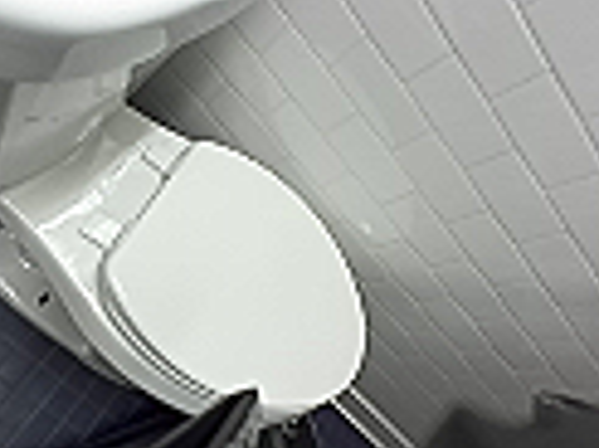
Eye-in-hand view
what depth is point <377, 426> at approximately 128.8 cm
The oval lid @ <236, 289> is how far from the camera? approximately 62.3 cm
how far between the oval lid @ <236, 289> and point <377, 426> approximately 90.1 cm
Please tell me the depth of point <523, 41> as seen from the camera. approximately 47.6 cm
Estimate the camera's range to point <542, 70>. approximately 48.6 cm
